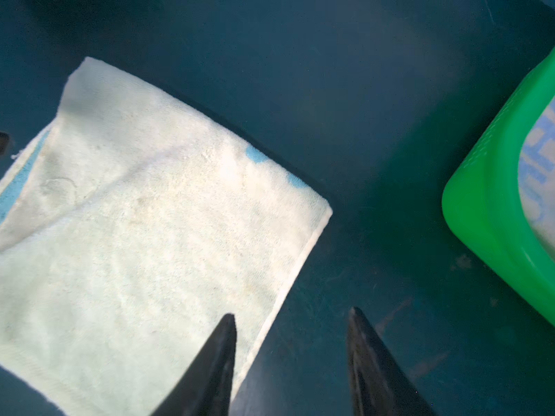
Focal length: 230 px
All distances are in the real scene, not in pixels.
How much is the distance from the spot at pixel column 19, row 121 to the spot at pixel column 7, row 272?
12.5 centimetres.
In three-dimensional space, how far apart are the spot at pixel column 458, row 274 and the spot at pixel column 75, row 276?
33.6 centimetres.
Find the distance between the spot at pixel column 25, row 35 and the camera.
22.1 centimetres.
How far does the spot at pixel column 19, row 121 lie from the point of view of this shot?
21.4 centimetres.
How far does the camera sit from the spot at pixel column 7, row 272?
20.0 centimetres.
